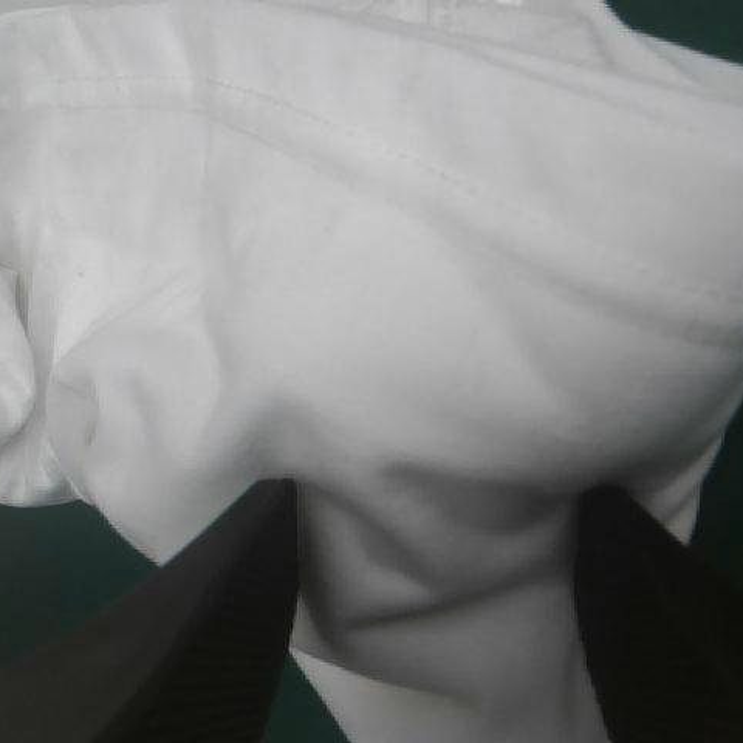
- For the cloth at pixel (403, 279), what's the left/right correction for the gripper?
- It comes to 0.2 inches left.
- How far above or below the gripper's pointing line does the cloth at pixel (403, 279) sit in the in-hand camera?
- Move 1.5 inches up.
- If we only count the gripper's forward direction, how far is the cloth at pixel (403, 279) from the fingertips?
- I'd say 0.6 inches.
